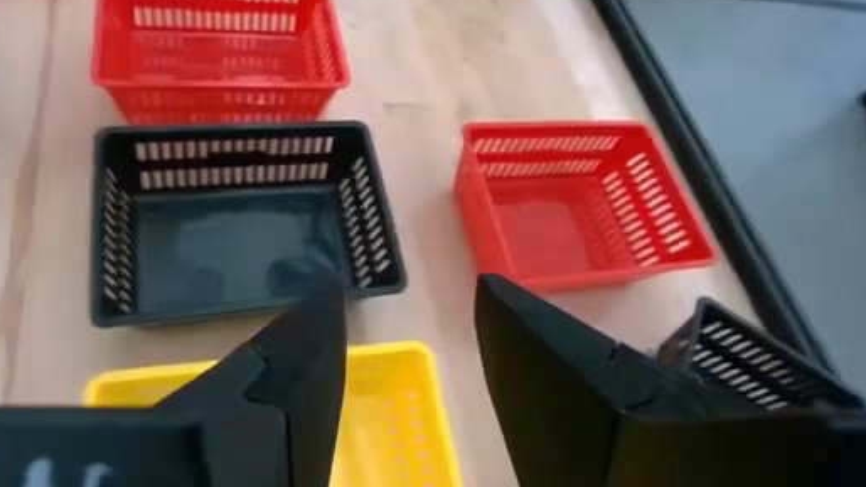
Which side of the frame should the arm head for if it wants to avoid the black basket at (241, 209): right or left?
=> right
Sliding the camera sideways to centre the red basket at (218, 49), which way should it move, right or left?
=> left
